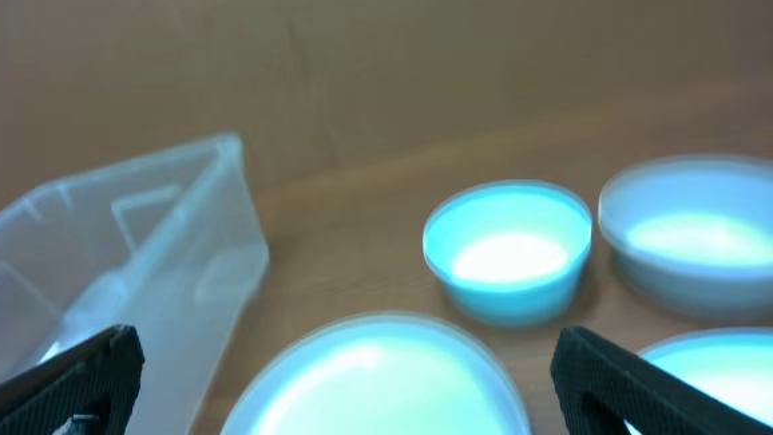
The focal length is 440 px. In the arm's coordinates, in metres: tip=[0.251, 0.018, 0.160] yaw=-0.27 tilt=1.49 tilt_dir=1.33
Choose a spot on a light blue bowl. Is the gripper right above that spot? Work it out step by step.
Light blue bowl: at (507, 234)
Where the gripper would land: below the image
Gap right in the image ≈ 0.094 m
Gap up in the image ≈ 0.251 m
Image right, in the arm's axes = (cos(yaw), sin(yaw)) = (cos(-0.27), sin(-0.27)) = (0.964, -0.267)
Image up, in the arm's axes = (-sin(yaw), cos(yaw)) = (0.267, 0.964)
Move = gap right × image right + gap up × image up = 0.094 × (0.964, -0.267) + 0.251 × (0.267, 0.964) = (0.158, 0.217) m
New position = tip + move = (0.251, 0.018) + (0.158, 0.217) = (0.409, 0.235) m
Distance to move = √(0.158² + 0.217²) = 0.268 m
Lined up (within 0.02 m)? 0.268 ≥ 0.02, so no
